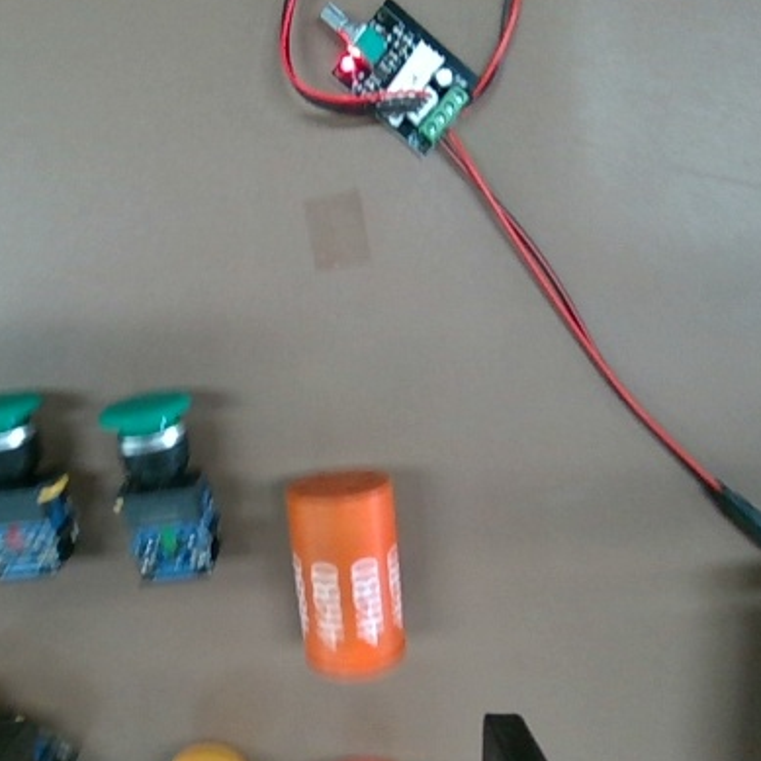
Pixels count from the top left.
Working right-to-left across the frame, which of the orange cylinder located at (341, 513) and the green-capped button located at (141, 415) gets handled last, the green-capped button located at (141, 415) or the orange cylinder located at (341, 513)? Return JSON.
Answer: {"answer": "the green-capped button"}
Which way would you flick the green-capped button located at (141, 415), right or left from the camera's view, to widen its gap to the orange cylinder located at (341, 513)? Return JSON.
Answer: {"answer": "left"}
